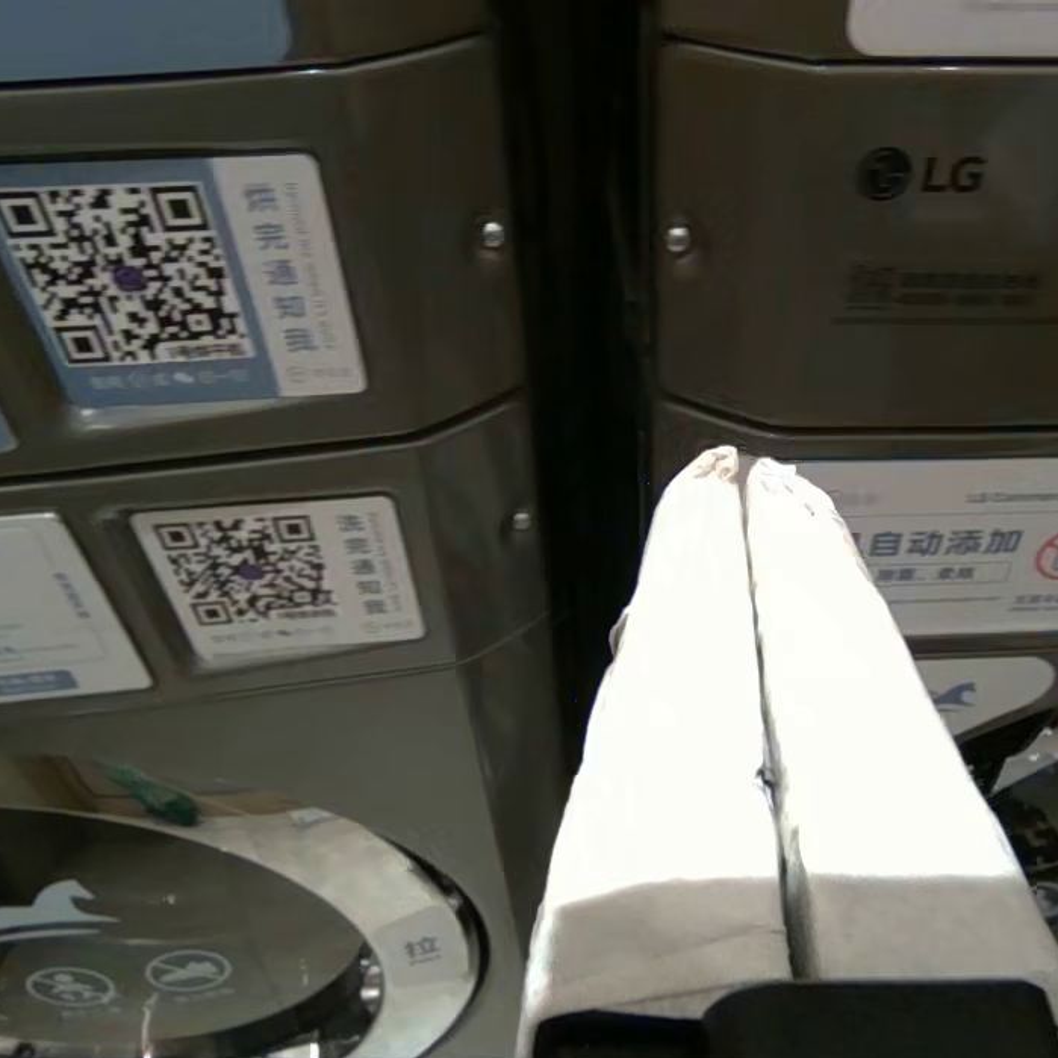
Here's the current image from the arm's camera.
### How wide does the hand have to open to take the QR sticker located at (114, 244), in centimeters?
Roughly 6.1 centimeters.

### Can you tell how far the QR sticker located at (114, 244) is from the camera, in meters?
Roughly 0.295 meters.

